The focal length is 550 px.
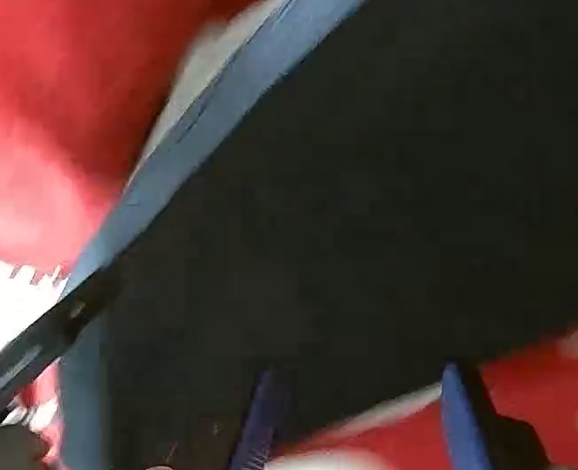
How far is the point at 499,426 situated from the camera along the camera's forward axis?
90mm

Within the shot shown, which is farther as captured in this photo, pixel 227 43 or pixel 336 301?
pixel 227 43

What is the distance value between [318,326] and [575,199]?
0.103 meters

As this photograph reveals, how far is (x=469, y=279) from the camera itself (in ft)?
0.504

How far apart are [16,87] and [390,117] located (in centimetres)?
26.5

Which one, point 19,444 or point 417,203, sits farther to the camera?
point 19,444

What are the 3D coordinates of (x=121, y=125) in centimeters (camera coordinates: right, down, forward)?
(-11.6, -7.5, 36.1)

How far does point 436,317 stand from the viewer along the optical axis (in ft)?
0.530

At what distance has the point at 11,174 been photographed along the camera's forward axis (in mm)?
423

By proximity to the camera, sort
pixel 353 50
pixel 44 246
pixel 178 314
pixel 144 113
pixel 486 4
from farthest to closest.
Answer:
pixel 44 246 → pixel 144 113 → pixel 178 314 → pixel 353 50 → pixel 486 4

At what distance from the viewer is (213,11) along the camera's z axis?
282 mm

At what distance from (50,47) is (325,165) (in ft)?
0.657

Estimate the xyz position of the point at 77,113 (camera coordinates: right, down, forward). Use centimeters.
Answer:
(-14.5, -8.1, 34.6)

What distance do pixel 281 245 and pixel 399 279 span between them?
0.190 ft

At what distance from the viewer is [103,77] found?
31.4 cm

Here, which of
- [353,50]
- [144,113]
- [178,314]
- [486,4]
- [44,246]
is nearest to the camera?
[486,4]

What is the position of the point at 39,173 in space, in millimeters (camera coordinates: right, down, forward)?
(-206, -50, 416)

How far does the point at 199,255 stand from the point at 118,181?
0.196 m

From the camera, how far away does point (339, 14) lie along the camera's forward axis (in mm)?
194

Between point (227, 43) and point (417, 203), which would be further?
point (227, 43)

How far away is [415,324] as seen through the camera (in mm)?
167

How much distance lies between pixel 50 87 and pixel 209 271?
17.7 centimetres

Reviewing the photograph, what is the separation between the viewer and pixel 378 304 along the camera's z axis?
178 millimetres
